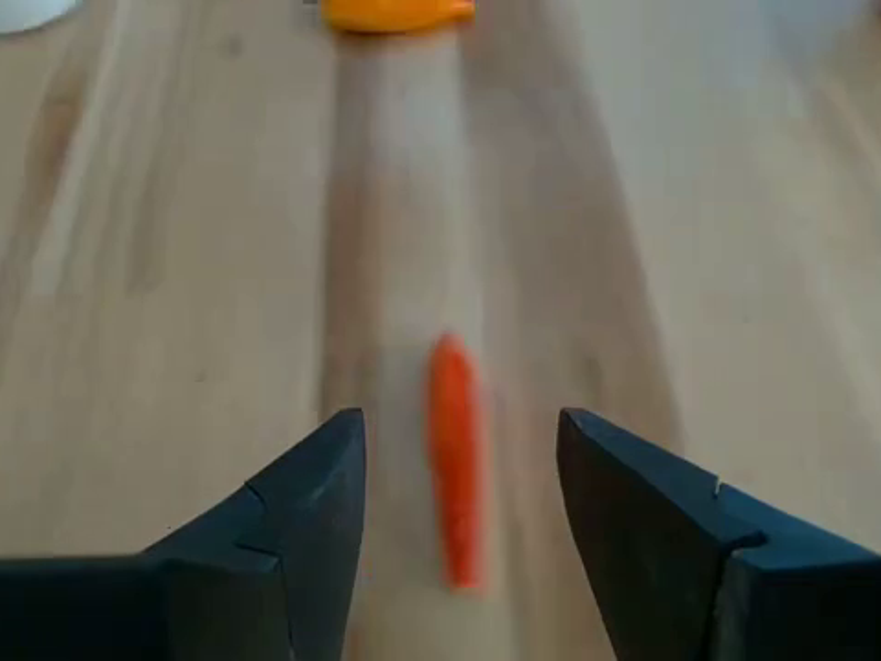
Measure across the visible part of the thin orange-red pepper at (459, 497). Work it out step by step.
Real span ≈ 5.7 cm
Opposite edges: (450, 332), (465, 587)
Span in pixels = √((465 - 450)² + (587 - 332)²) = 255 px
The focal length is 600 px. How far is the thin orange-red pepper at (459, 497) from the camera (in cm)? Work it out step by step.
Distance = focal length · real span / span in pixels = 600 · 5.7 / 255 = 13.4 cm
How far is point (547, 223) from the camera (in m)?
0.17
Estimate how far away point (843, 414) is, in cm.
13.9
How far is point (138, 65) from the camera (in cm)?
21.6
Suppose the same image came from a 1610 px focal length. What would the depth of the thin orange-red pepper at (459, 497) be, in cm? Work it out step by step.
Distance = focal length · real span / span in pixels = 1610 · 5.7 / 255 = 36.0 cm
